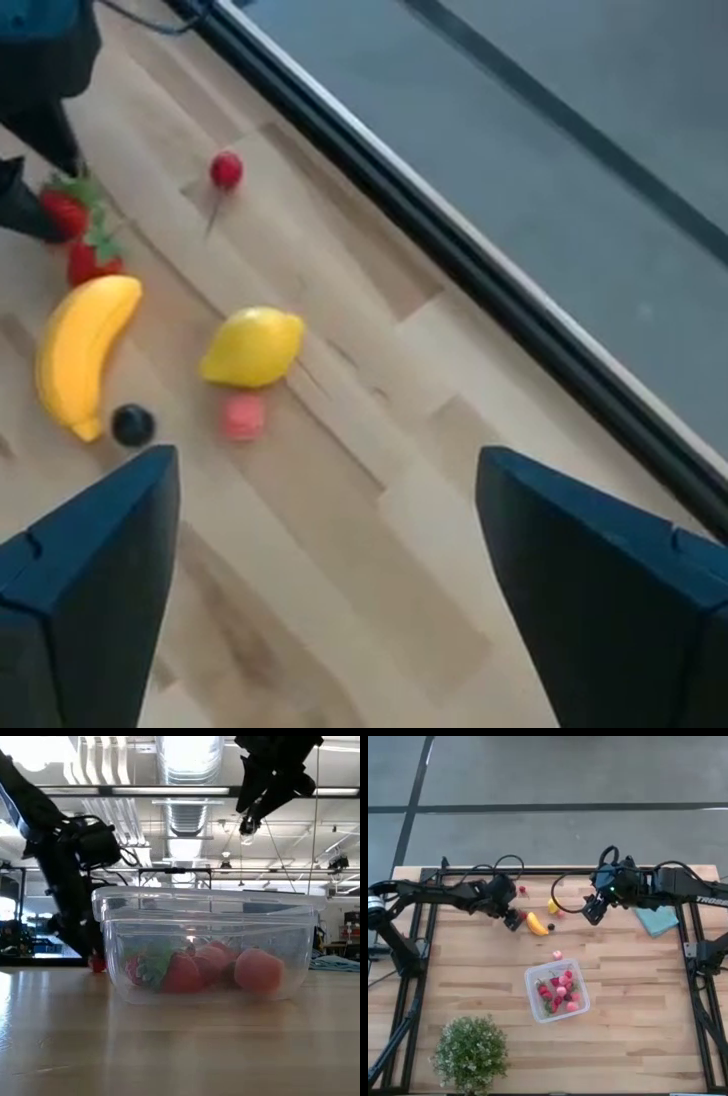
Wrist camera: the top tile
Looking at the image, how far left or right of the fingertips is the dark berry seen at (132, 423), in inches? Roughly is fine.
left 4 inches
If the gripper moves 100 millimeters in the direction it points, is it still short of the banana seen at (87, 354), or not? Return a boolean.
true
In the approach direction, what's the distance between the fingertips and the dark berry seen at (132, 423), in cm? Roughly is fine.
22 centimeters
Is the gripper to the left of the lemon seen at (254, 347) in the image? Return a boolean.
false
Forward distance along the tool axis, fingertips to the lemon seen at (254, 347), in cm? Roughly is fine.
24 centimeters
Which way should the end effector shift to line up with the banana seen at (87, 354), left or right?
left
